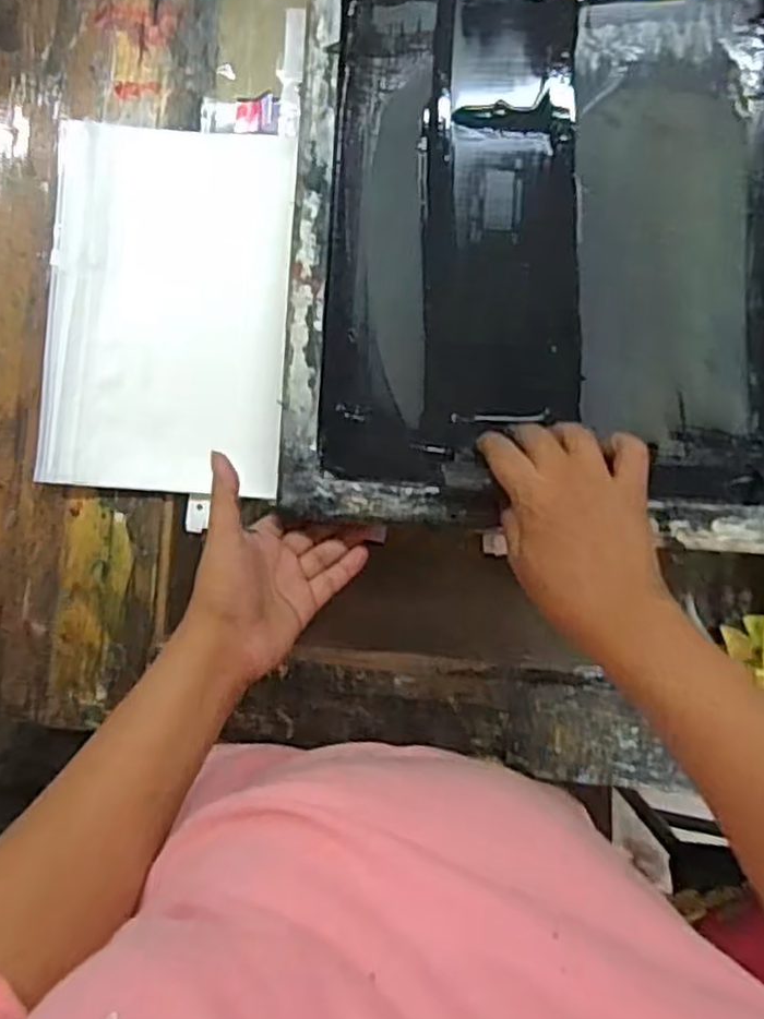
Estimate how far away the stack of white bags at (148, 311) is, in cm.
63.4
